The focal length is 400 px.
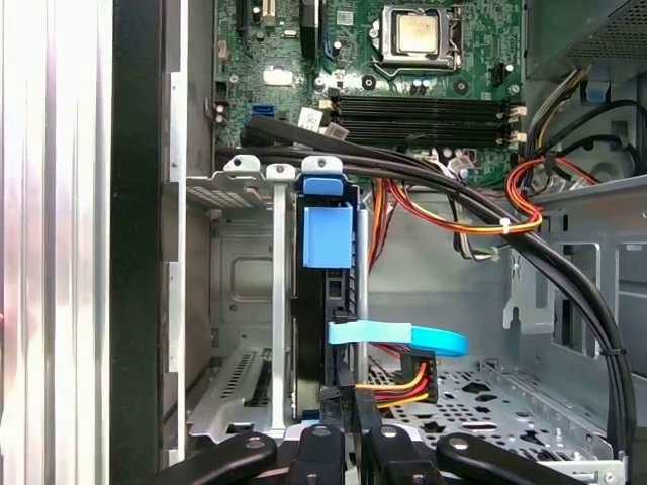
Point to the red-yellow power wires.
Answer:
[408,385]

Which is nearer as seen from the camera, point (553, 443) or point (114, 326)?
point (114, 326)

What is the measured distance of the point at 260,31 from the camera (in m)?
0.309

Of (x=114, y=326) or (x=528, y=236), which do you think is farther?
(x=528, y=236)

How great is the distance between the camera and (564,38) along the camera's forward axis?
28.3cm

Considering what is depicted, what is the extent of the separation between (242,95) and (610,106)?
278mm

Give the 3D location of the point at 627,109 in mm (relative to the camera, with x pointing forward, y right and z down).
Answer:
(335, 257, -117)

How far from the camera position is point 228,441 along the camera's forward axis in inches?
4.10

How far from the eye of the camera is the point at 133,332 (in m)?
0.152

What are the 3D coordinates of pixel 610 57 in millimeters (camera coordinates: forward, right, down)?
(293, 212, -141)

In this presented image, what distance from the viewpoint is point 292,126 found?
0.805 feet

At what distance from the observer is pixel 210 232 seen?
1.043 ft

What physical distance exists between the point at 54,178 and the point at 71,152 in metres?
0.025

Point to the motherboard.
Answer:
[404,71]

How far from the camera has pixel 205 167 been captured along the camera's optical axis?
0.940 feet

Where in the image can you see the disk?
(326,264)

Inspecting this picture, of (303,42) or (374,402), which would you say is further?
(303,42)

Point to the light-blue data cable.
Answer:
[404, 336]

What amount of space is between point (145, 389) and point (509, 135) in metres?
0.298

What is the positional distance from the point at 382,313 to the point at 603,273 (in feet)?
0.516

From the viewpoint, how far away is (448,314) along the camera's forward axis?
1.101 feet
